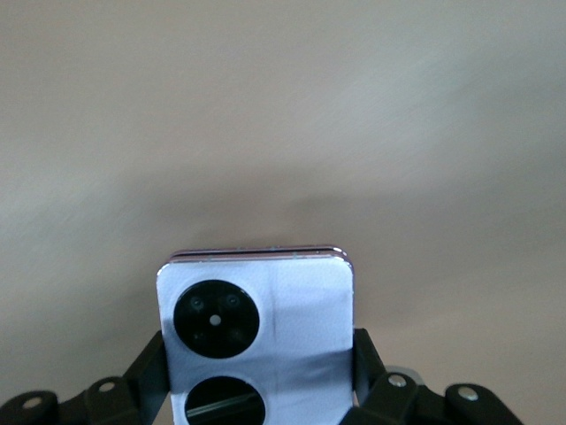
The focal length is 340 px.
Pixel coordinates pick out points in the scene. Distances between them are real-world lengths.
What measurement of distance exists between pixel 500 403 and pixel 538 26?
0.217m

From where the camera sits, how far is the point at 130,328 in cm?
23.5

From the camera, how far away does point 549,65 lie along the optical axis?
20.6 cm

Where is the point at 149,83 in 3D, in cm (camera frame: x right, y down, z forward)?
(-8.3, -8.0, 21.0)

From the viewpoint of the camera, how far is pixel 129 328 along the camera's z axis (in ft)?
0.771

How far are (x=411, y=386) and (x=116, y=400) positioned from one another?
0.292 ft

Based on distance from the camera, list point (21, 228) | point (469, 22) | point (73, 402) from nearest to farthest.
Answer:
1. point (73, 402)
2. point (469, 22)
3. point (21, 228)

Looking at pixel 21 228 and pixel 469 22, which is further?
pixel 21 228

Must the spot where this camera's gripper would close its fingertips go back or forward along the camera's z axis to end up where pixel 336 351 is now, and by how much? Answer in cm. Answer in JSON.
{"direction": "back", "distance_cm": 3.6}

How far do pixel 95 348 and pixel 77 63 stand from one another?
189 millimetres

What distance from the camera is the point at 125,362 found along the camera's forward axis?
0.784 feet

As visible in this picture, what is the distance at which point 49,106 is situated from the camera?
0.696 feet

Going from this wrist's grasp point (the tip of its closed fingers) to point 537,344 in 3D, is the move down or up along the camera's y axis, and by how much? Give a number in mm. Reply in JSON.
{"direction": "down", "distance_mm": 32}

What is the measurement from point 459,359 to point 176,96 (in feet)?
0.853

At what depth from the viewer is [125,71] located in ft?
0.684

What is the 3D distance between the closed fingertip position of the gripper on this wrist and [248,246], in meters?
0.074

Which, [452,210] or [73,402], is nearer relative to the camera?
[73,402]

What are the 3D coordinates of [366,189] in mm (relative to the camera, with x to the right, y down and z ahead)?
(52, -16, 219)

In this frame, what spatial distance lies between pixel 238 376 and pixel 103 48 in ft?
0.664

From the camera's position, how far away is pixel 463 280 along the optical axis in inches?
9.03

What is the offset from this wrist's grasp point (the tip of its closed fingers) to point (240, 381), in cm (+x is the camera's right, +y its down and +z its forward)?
(-0.6, 0.3, -3.5)

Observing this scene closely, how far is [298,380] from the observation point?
12.9 centimetres

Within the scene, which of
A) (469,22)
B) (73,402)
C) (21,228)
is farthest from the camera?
(21,228)

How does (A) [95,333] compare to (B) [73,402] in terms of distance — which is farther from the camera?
(A) [95,333]

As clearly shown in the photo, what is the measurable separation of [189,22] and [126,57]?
45 millimetres

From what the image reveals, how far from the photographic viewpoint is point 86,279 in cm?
23.0

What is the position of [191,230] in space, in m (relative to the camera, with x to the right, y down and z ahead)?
(-0.061, 0.011, 0.224)
